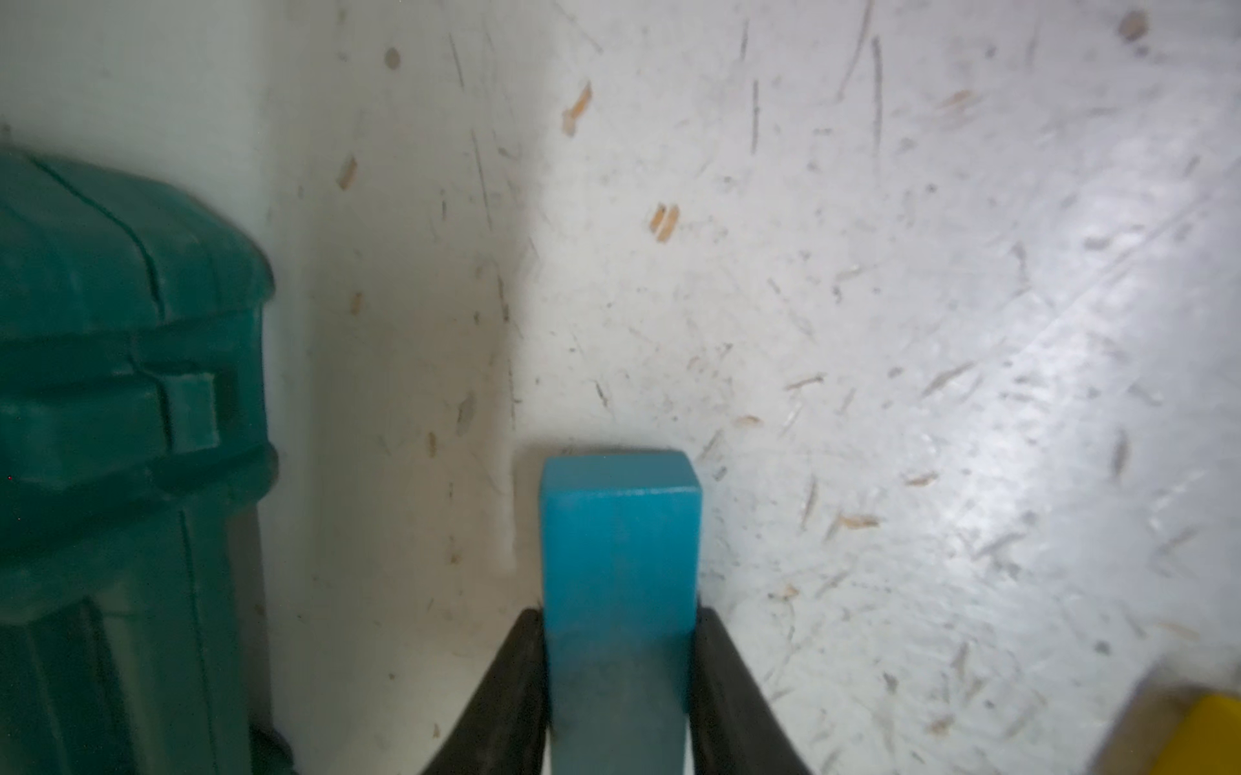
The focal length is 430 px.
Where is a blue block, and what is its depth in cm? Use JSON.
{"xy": [618, 504], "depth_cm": 7.5}
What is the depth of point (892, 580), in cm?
8.6
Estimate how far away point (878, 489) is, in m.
0.08
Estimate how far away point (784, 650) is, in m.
0.10
